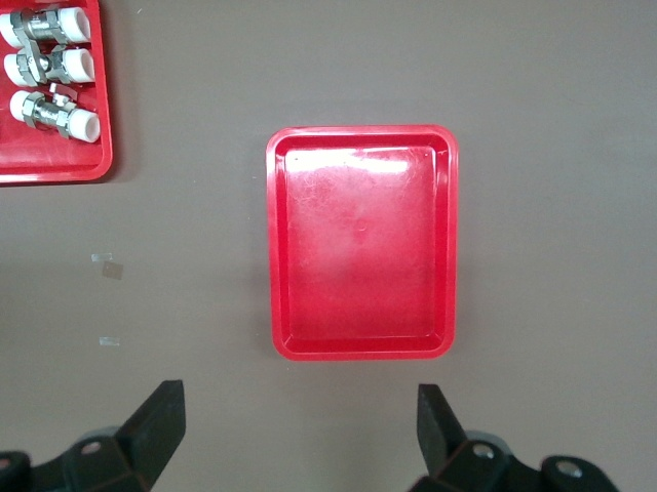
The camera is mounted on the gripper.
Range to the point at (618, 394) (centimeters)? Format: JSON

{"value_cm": 61.2}

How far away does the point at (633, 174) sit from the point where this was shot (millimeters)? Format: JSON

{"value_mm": 572}

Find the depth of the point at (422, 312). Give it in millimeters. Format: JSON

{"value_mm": 597}

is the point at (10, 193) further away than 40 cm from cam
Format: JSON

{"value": true}

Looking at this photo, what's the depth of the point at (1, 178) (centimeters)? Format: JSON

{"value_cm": 55.6}

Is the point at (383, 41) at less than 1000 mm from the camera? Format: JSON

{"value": true}

